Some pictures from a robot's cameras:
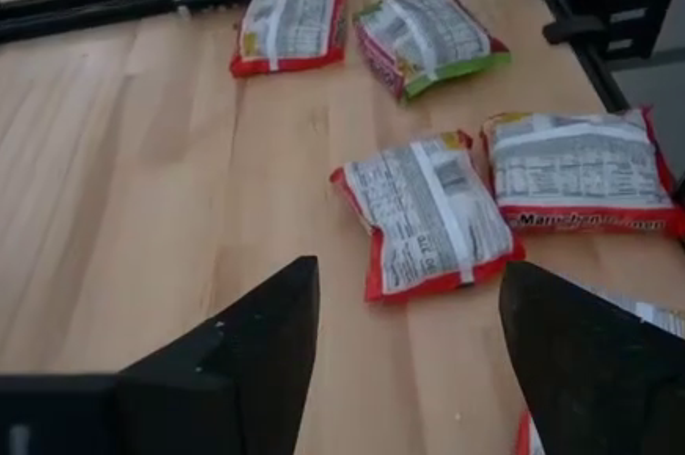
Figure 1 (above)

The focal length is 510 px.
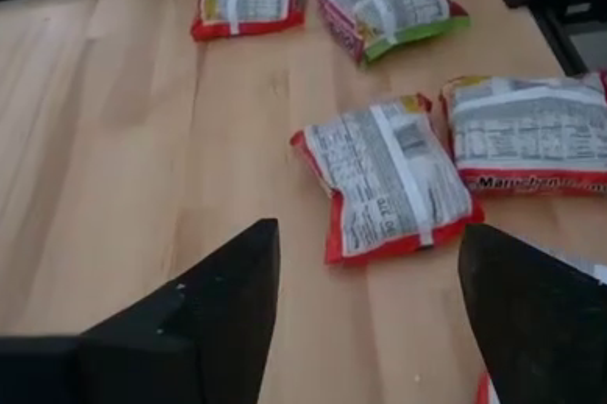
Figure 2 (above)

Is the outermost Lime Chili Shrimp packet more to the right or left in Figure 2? right
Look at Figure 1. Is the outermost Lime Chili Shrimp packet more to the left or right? right
